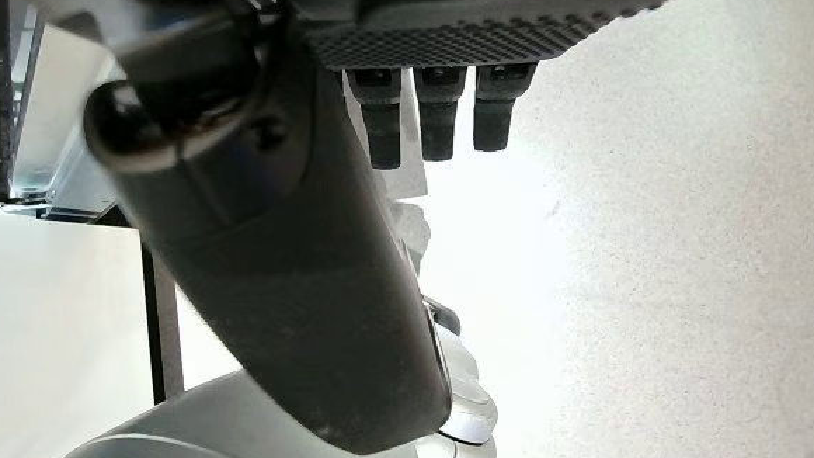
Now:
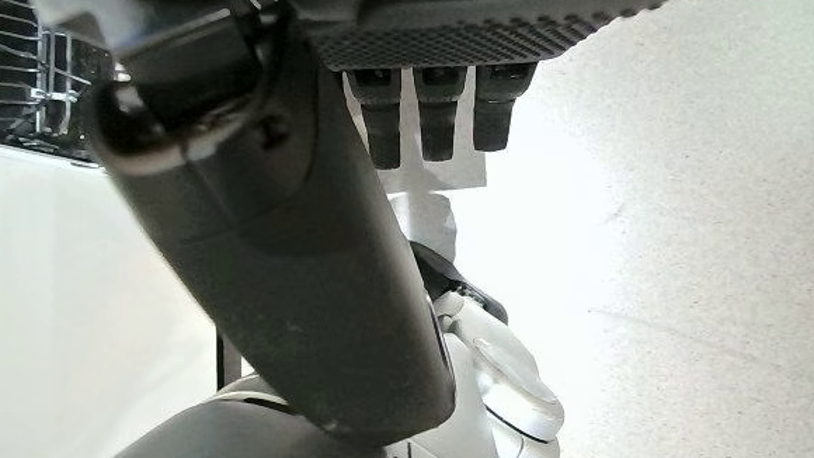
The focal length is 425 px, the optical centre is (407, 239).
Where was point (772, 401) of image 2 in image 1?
[714, 377]
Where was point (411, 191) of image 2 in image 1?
hidden
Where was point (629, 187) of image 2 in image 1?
[562, 185]
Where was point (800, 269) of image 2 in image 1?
[724, 248]
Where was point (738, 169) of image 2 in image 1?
[659, 160]
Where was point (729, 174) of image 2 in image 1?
[651, 166]
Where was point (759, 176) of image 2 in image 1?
[679, 165]
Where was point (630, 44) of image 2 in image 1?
hidden
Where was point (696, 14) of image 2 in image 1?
hidden
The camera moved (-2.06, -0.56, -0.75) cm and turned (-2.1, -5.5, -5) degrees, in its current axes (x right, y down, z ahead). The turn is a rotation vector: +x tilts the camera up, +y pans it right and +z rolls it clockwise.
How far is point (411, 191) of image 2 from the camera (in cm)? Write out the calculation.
Same point in image 1: hidden, so can't triangulate
Depth by eye ≈ 67.2 cm
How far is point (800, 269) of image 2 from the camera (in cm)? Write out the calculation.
Same point in image 1: (724, 248)
Lens distortion: small
Without the rotation = (724, 248) rotated by (2.1, 5.5, 5) degrees = (791, 264)
Parallax in x = 791 − 800 = -9 px, too small to triangulate
Depth by eye ≈ 55.4 cm
